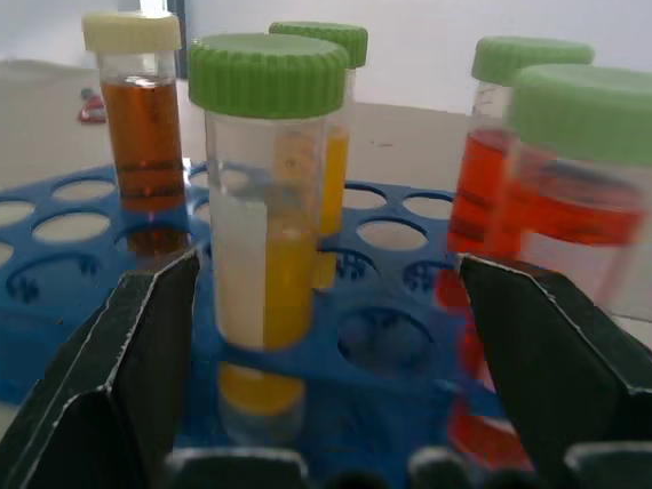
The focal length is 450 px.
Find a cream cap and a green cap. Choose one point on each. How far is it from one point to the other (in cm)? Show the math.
Cream cap: at (111, 32), depth ≈ 16.3 cm
Green cap: at (269, 77), depth ≈ 9.2 cm
Difference in the image plane ≈ 7.3 cm
Depth difference = 16.3 - 9.2 = 7.1 cm
Distance = sqrt(difference in the image plane^2 + depth difference^2) = sqrt(7.3^2 + 7.1^2) = 10.2 cm
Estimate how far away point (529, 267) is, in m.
0.08
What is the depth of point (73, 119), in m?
0.49
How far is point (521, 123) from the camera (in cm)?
9.7
